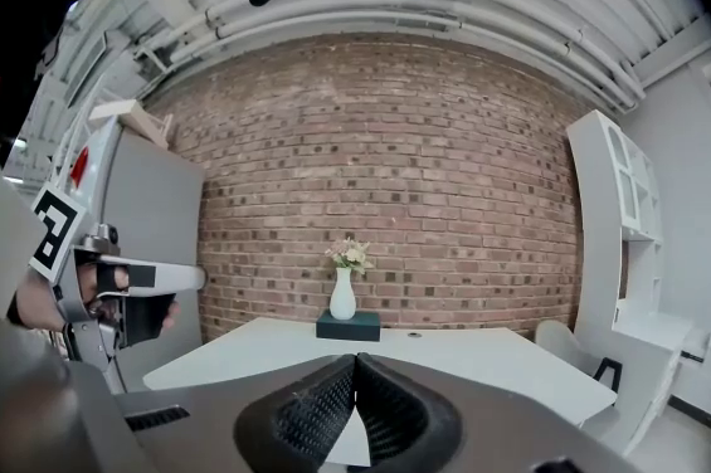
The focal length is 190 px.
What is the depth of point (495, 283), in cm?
80.7
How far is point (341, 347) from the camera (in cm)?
64.6
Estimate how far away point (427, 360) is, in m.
0.566
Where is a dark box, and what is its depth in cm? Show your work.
Location: (365, 326)
Endpoints: (316, 325), (379, 327)
Apparent size = √((379 - 316)² + (327 - 325)²) = 63 px
Actual size ≈ 24.2 cm
Depth = focal length · actual size / apparent size = 190 · 24.2 / 63 = 73.0 cm
